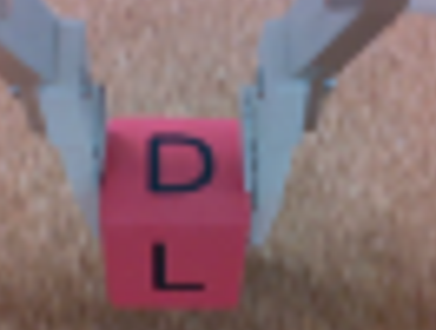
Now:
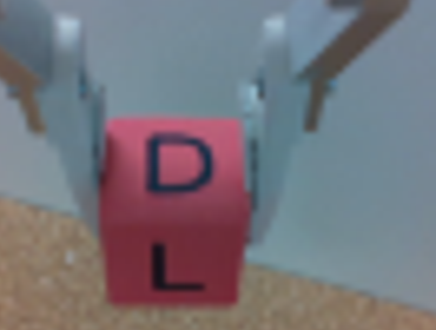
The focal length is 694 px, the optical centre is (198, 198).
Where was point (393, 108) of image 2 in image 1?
out of view
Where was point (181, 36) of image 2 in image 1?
out of view
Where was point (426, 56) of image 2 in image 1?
out of view
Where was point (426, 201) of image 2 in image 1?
out of view
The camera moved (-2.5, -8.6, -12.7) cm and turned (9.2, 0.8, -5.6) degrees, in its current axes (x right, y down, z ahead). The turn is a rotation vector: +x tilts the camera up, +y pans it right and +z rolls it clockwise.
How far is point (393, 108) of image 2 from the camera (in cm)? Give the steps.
In image 1: out of view, so can't triangulate
Depth: about 39.2 cm
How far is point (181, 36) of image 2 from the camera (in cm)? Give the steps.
In image 1: out of view, so can't triangulate
Depth: about 41.1 cm
